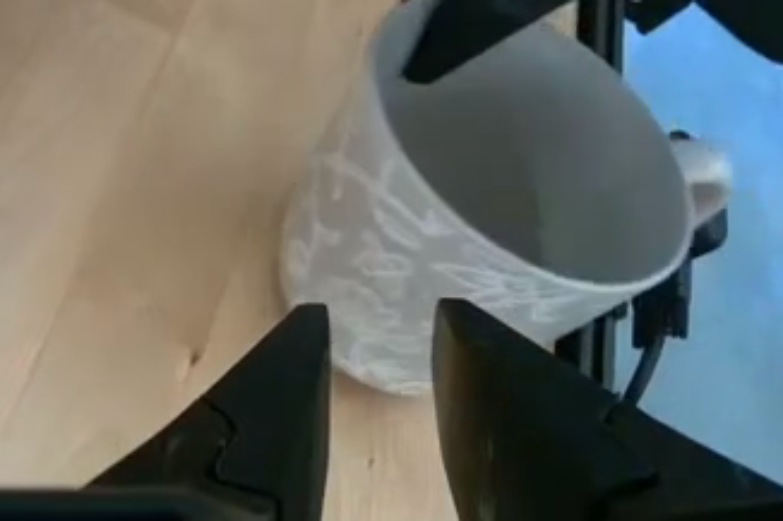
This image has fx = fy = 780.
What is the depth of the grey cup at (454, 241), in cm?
24.5
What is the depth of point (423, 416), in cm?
8.8
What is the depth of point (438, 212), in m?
0.190
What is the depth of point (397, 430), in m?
0.272
